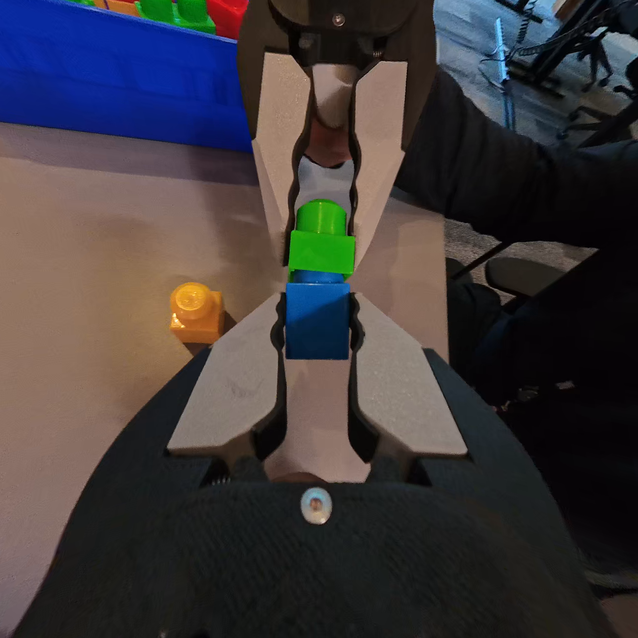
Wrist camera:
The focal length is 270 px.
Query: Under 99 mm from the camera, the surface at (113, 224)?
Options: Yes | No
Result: No
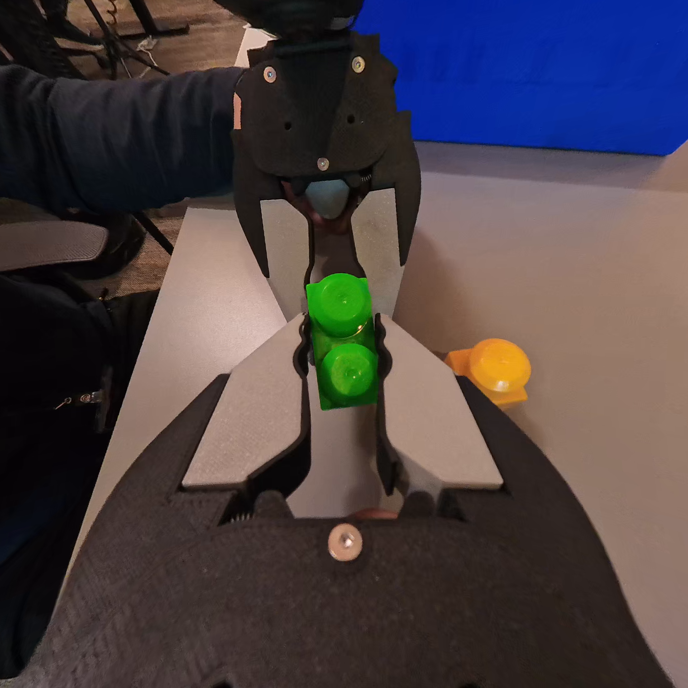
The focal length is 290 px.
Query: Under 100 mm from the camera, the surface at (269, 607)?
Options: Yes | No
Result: Yes
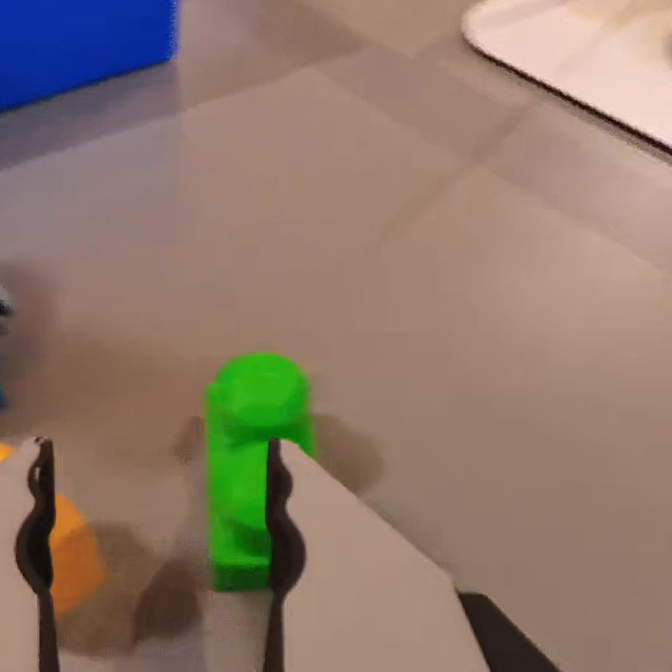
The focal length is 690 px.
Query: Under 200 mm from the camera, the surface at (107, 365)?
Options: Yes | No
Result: No
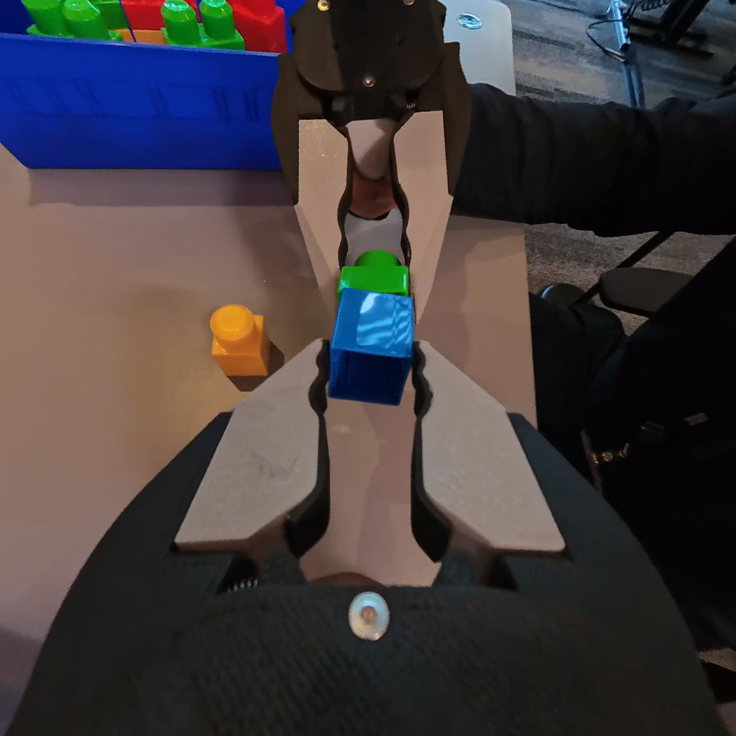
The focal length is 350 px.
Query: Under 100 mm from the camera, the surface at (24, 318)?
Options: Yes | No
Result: No
